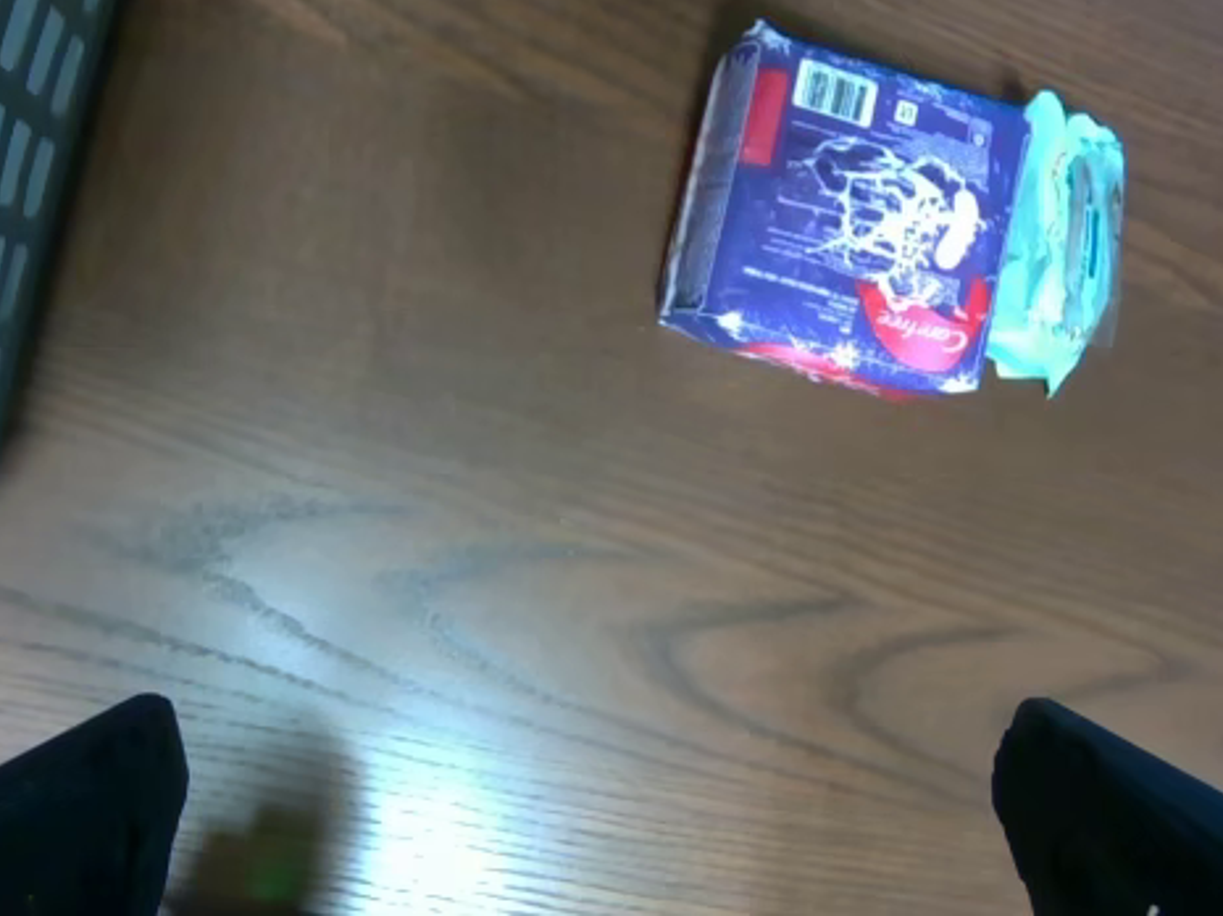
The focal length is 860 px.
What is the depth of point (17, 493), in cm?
33.8
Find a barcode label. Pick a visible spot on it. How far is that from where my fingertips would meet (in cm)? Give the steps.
Where the fingertips would meet: at (578, 746), depth ≈ 9.5 cm
Barcode label: at (840, 96), depth ≈ 32.8 cm
Ahead = object depth - fingertip depth = 32.8 - 9.5 = 23.3 cm
Right of the fingertips ≈ 9.9 cm
Down from the fingertips ≈ -16.8 cm
Total distance = √(ahead² + right² + down²) = √(23.3² + 9.9² + (-16.8)²) = 30.4 cm
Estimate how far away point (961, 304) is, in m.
0.344
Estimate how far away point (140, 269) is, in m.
0.341
